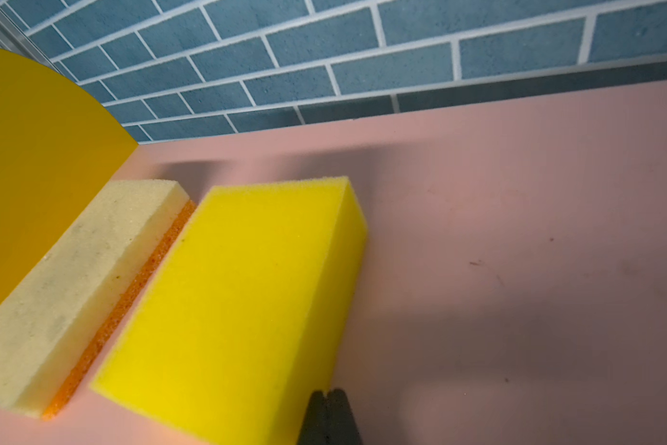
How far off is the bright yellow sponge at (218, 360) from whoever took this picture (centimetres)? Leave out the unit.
9.5
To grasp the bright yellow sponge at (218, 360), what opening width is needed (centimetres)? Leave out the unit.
7.4
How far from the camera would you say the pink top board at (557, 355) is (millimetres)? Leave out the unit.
91
